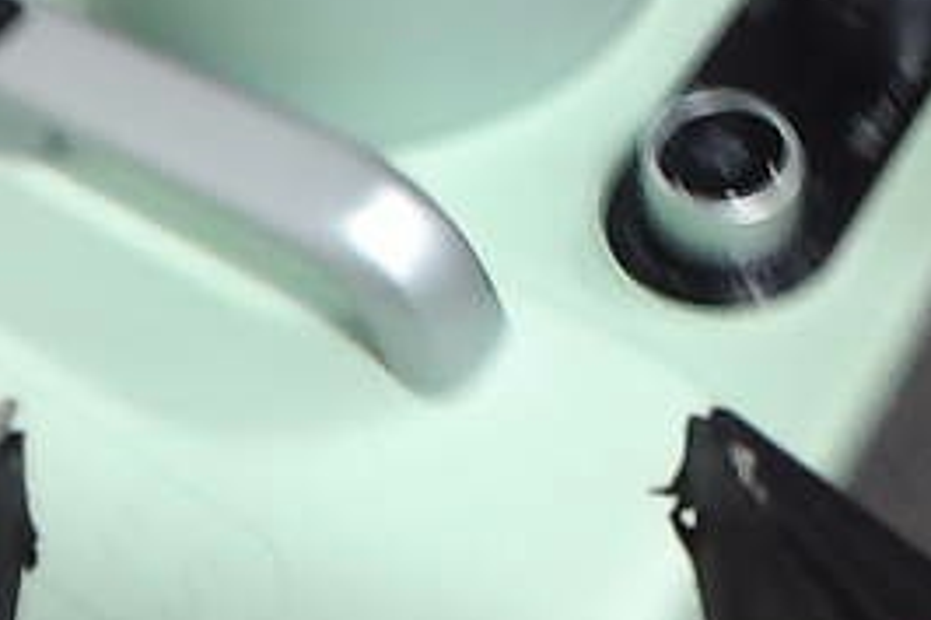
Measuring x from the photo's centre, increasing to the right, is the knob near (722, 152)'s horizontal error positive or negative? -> Positive.
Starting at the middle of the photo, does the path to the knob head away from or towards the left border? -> Away from.
